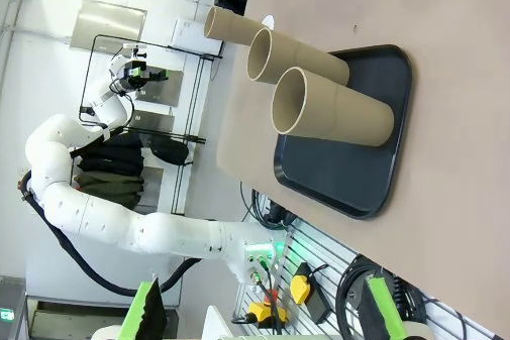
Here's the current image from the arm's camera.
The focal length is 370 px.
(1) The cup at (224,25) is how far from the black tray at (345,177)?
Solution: 20.3 inches
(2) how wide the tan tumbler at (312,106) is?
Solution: 2.9 inches
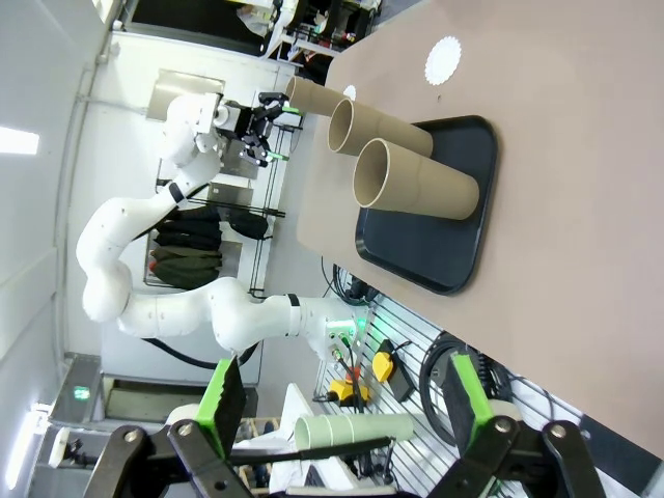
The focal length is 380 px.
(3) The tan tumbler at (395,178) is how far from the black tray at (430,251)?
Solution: 7.7 inches
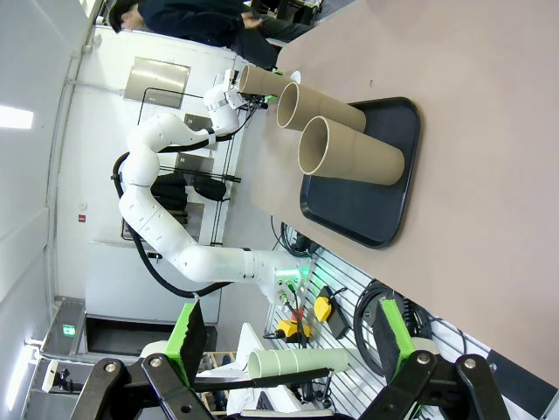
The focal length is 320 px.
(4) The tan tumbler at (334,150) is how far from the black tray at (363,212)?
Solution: 7.7 inches
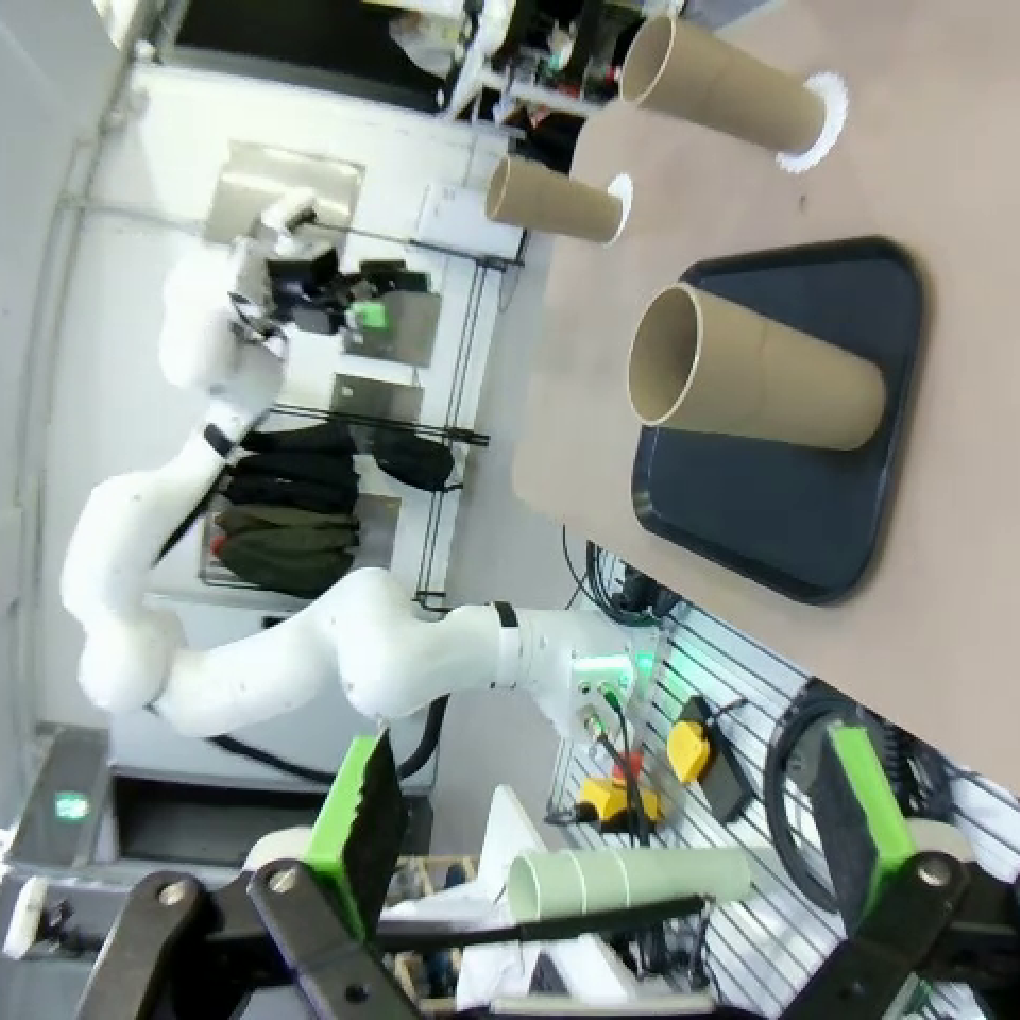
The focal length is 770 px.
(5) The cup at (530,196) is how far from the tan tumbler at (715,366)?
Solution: 21.4 inches
